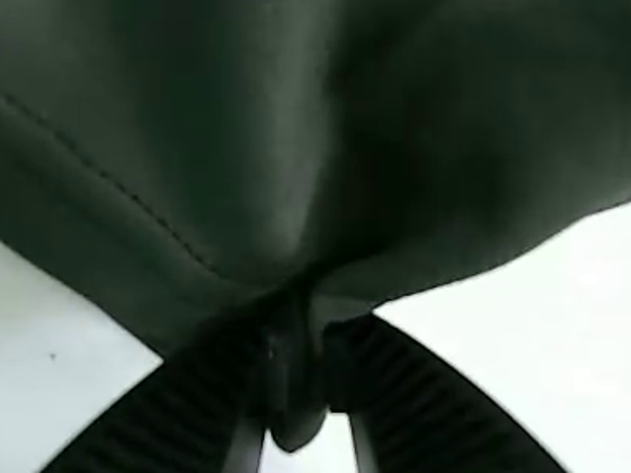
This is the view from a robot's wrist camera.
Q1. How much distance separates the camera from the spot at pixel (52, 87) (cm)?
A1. ~10.9 cm.

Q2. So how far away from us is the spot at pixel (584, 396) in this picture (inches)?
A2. ~6.3 in.

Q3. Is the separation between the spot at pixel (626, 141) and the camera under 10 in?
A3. Yes.

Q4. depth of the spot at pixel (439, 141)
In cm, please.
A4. ~12.0 cm.

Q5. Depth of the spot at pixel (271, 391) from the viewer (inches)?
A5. ~4.6 in.

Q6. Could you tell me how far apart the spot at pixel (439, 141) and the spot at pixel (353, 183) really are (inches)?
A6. ~0.6 in.

